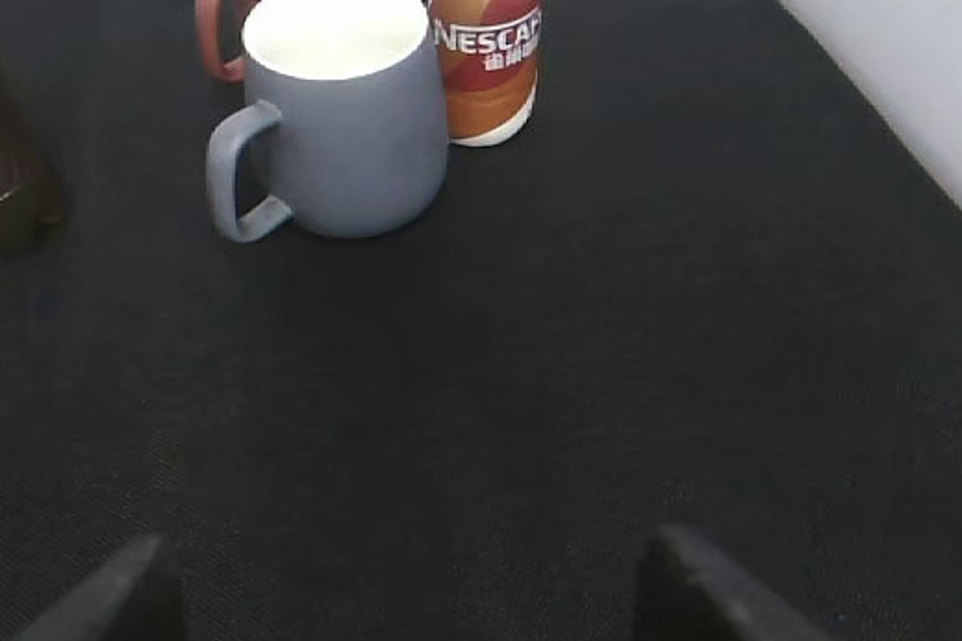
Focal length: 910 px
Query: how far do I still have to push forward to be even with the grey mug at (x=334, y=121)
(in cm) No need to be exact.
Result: 20 centimeters
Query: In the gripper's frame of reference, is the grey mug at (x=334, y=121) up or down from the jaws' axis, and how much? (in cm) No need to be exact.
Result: up 4 centimeters
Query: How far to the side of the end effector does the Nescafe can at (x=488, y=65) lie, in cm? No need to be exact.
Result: right 3 centimeters
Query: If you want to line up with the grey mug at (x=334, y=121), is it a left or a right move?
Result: left
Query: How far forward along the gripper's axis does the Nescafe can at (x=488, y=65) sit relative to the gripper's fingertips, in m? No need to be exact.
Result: 0.25 meters
